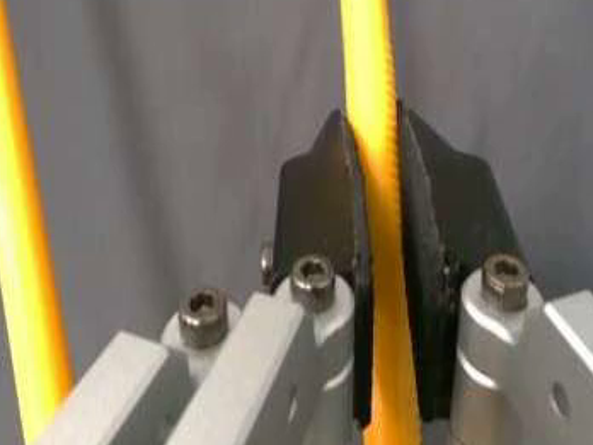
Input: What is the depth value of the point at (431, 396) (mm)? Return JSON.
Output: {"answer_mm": 99}
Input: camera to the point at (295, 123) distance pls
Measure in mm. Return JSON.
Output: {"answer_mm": 198}
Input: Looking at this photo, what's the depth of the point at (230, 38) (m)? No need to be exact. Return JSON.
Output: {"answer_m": 0.20}
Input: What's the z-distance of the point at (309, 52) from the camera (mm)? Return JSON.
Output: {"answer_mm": 200}
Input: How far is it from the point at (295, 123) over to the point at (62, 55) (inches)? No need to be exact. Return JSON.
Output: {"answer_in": 4}
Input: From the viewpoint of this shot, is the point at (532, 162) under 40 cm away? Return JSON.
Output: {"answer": true}
